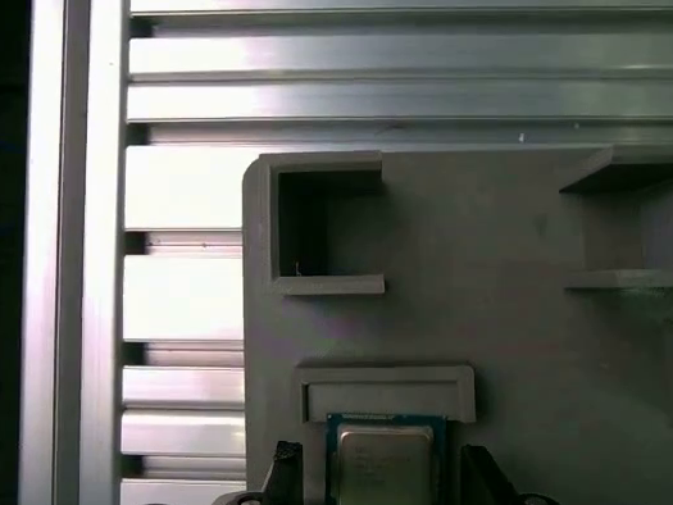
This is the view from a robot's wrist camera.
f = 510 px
(1) The surface at (312, 323) closer than 0.4 m to the lens? Answer in JSON.
Solution: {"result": true}
(2) Can you measure the cpu seen at (382, 473) to the surface at (196, 442)? Answer in meters. Answer in JSON.
Solution: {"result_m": 0.069}
(3) From the camera, how far is the surface at (519, 228)? Answer in meters. Answer in JSON.
Solution: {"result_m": 0.169}
(4) What's the depth to the cpu seen at (382, 473)? Answer in meters. Answer in JSON.
Solution: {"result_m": 0.153}
(5) What depth does the camera see the grey fixture plate seen at (521, 335) at? Answer in meters. Answer in JSON.
Solution: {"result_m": 0.167}
(6) What's the z-distance of the surface at (66, 242) from the camera? Answer in meters. Answer in JSON.
Solution: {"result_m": 0.188}
(7) Could you check if the surface at (196, 442) is closer to the camera than 0.11 m? Answer in JSON.
Solution: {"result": false}
(8) Could you estimate how far the surface at (528, 199) is from the camera? Answer in meters. Answer in JSON.
Solution: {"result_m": 0.170}
